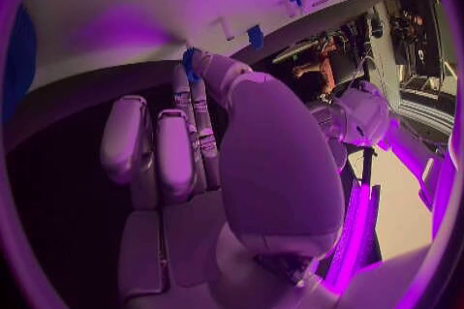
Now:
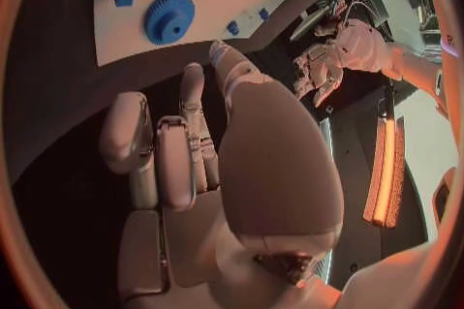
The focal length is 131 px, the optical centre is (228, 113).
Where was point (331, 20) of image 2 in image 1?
[318, 56]
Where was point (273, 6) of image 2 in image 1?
[270, 28]
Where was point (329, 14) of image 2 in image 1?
[317, 49]
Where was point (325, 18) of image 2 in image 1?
[311, 52]
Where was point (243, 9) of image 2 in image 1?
[218, 17]
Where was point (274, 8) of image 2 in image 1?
[271, 30]
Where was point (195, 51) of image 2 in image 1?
[119, 78]
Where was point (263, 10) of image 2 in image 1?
[256, 29]
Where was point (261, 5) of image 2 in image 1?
[254, 20]
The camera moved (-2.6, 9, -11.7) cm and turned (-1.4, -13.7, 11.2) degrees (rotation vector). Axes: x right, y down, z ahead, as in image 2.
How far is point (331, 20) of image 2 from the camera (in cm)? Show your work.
In image 1: (318, 56)
Lens distortion: too large to triangulate
Estimated depth: about 109.9 cm
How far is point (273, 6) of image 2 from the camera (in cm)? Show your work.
In image 1: (270, 28)
Lens distortion: too large to triangulate
Estimated depth: about 28.9 cm
